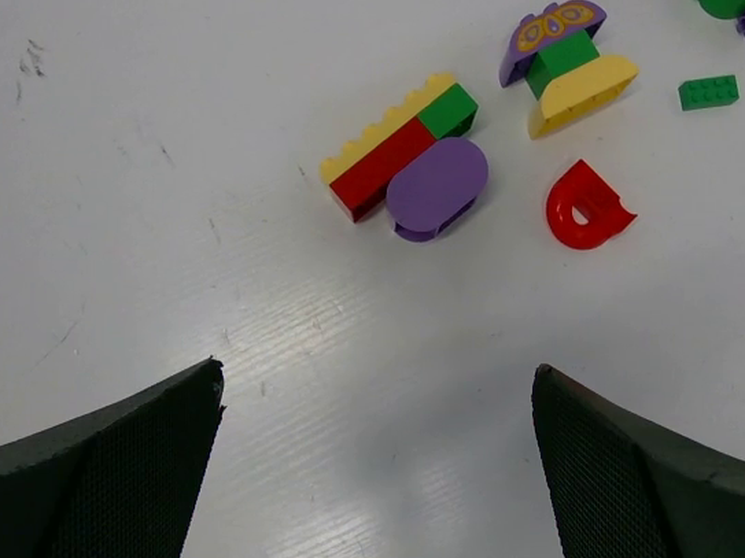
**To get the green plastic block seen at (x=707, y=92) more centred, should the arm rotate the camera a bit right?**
yes

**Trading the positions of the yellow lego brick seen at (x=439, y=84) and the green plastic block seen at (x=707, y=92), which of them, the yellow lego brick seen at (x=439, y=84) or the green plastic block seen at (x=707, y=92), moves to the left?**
the green plastic block

